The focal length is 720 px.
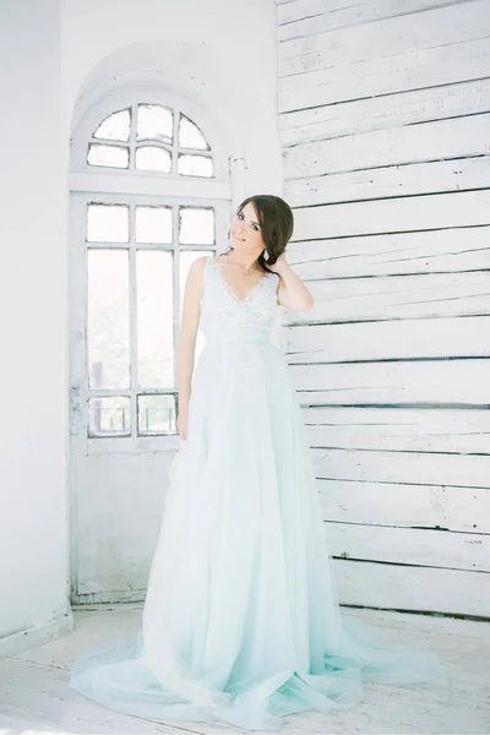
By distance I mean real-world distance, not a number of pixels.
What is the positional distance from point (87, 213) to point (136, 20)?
97 centimetres

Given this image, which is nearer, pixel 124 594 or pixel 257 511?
pixel 257 511

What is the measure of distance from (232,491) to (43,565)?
106cm

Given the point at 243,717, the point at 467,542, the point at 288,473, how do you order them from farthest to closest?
the point at 467,542 → the point at 288,473 → the point at 243,717

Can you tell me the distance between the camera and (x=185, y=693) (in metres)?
2.48

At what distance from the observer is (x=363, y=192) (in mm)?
3566

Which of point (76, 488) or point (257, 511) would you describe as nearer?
point (257, 511)

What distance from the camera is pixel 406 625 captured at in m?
3.43

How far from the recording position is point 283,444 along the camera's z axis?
2.85 m

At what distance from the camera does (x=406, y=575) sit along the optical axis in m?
3.46

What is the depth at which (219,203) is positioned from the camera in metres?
3.98

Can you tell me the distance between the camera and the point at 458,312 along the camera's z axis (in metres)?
3.37

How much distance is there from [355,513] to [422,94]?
80.4 inches

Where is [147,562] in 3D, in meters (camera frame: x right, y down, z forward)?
(-0.51, 1.03, 3.81)

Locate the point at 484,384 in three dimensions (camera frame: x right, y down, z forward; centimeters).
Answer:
(110, 8, 333)

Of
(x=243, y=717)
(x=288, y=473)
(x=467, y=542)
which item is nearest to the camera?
(x=243, y=717)

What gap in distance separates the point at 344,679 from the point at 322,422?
1.30 m

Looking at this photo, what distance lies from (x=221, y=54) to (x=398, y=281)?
1456mm

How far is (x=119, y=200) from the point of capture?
150 inches

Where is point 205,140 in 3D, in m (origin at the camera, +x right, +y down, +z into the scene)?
(-0.22, -1.25, 3.98)

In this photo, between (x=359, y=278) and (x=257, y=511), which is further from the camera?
(x=359, y=278)

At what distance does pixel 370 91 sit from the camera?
11.6 feet

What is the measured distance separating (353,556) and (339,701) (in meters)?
1.05
